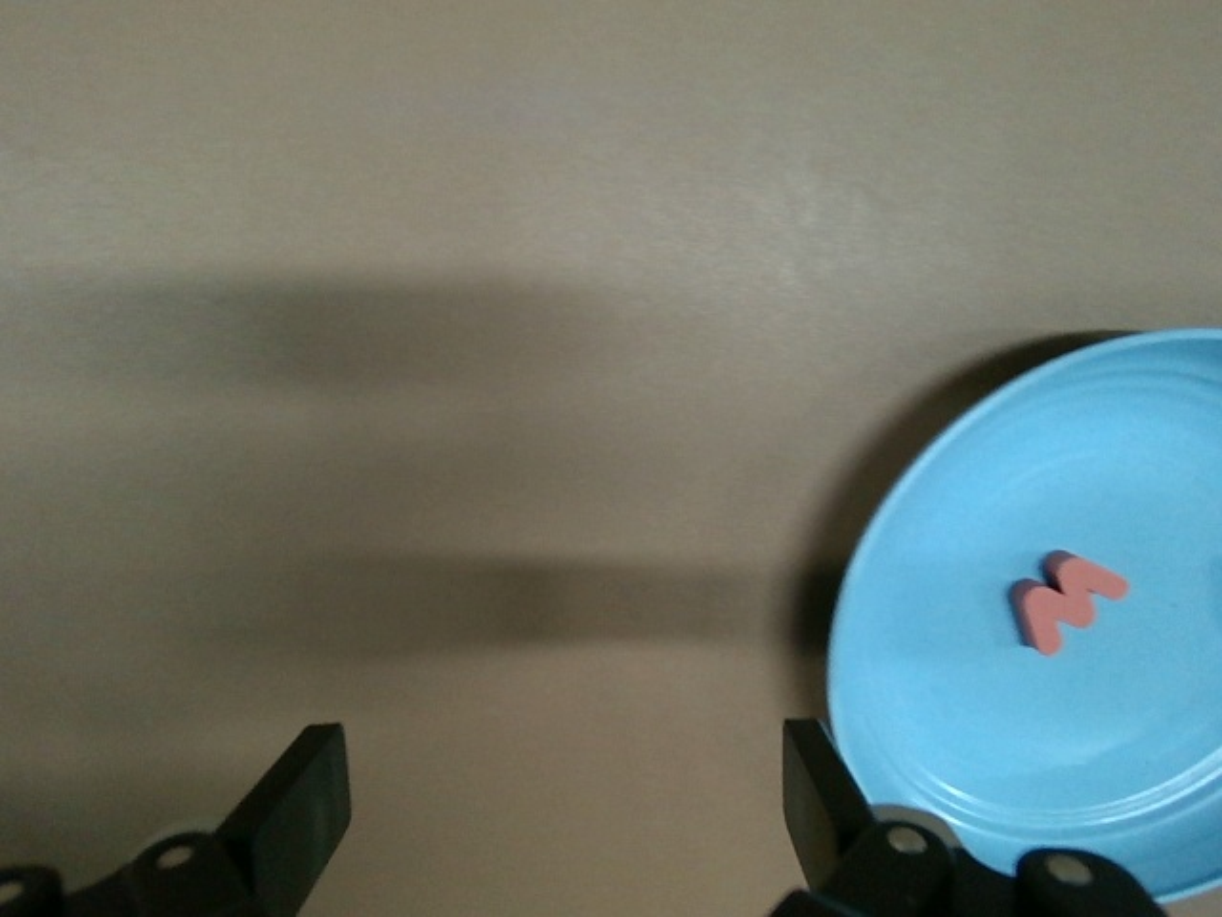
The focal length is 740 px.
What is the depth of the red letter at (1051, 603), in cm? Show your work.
Physical span ≈ 3.1 cm
Edge pixels: (1021, 629), (1098, 566)
Apparent span = sqrt((1098 - 1021)^2 + (629 - 566)^2) = 99 px
Distance from the camera = focal length * physical span / apparent span = 740 * 3.1 / 99 = 23.2 cm
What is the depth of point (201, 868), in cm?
10.0
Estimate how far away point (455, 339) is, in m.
0.222
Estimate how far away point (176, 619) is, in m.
0.237
